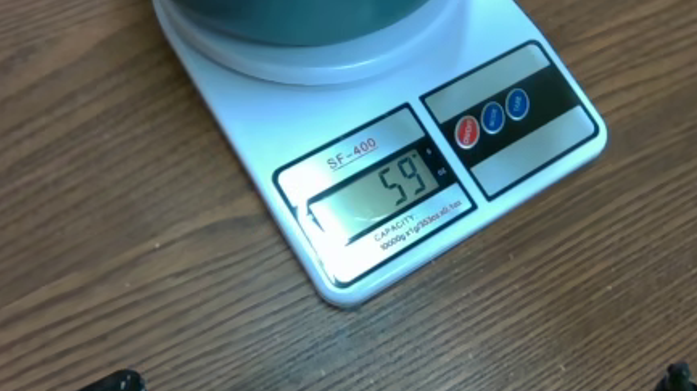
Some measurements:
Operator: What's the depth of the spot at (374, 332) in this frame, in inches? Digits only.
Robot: 8
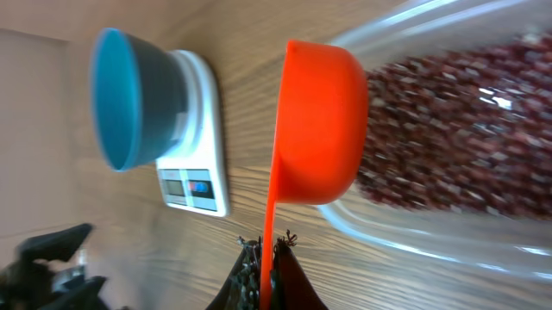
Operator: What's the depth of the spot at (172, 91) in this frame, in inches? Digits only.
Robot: 12
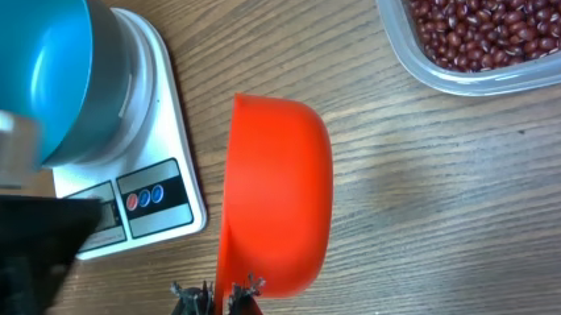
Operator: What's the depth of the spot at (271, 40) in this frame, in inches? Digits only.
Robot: 13
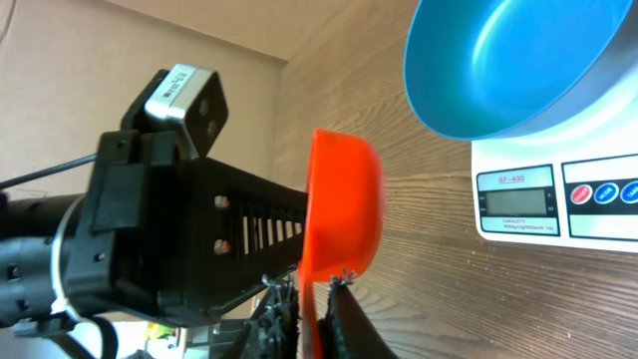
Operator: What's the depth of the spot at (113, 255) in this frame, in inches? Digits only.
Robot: 4
